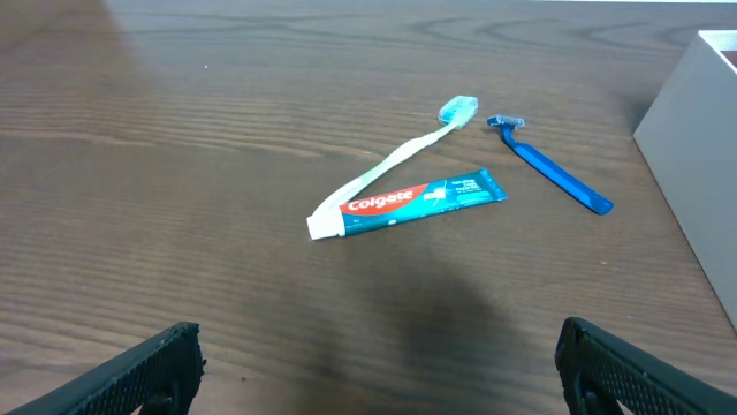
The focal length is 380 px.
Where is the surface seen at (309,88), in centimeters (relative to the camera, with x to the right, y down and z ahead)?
(-6.5, -12.6, 39.2)

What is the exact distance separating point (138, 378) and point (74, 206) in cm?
29.2

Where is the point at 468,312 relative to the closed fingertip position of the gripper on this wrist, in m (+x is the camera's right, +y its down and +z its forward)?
(0.060, 0.030, 0.132)

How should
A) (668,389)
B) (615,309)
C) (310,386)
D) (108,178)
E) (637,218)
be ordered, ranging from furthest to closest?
1. (108,178)
2. (637,218)
3. (615,309)
4. (310,386)
5. (668,389)

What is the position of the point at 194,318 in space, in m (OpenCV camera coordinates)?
(-0.110, 0.069, 0.230)

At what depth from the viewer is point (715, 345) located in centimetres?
20.9

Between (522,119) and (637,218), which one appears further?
(522,119)

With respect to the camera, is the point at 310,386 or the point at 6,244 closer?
the point at 310,386

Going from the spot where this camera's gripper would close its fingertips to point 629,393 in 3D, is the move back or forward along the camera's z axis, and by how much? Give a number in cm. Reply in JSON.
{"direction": "back", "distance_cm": 3.0}

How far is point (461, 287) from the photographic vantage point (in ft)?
0.78

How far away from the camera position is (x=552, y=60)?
413mm

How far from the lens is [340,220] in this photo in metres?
0.26

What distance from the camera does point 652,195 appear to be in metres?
0.28

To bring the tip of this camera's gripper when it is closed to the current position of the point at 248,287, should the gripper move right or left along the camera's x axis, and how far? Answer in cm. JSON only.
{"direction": "left", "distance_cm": 7.9}

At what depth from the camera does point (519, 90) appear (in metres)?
0.38

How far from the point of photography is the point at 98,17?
1.748 feet

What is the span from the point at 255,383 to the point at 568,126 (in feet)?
1.07

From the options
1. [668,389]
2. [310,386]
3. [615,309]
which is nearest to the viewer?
[668,389]

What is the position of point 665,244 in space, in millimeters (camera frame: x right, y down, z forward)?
(200, 25, 252)

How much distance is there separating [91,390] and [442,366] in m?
0.18

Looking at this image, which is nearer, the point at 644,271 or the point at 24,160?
the point at 644,271

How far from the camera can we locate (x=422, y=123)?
0.35 m

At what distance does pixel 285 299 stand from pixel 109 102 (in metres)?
0.32

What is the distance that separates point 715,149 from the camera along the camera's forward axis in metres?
0.23

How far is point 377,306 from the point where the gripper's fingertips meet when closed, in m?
0.14

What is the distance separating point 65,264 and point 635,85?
523 millimetres

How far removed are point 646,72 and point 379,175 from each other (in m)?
0.32
